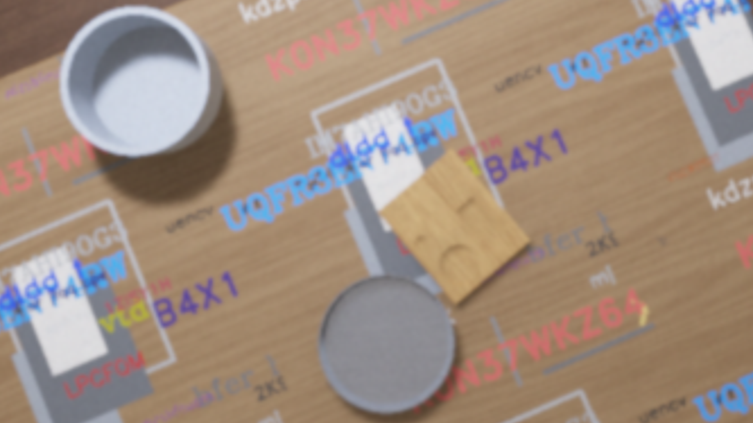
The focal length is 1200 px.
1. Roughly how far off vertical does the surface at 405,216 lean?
Roughly 90 degrees.
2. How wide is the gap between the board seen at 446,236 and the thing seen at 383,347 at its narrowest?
Roughly 0.007 metres.
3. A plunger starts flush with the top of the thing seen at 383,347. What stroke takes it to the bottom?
Roughly 0.013 metres.
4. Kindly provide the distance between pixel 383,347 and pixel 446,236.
Roughly 0.099 metres.
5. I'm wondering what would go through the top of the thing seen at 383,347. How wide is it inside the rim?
Roughly 0.102 metres.
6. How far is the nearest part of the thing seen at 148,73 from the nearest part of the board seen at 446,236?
Roughly 0.148 metres.
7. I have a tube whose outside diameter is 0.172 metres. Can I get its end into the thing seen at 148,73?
No.
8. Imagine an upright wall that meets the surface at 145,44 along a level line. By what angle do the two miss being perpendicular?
Roughly 0 degrees.
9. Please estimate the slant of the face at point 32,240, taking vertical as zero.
Roughly 90 degrees.
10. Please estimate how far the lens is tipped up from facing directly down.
Roughly 5 degrees.
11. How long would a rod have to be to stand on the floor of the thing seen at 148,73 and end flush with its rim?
Roughly 0.055 metres.
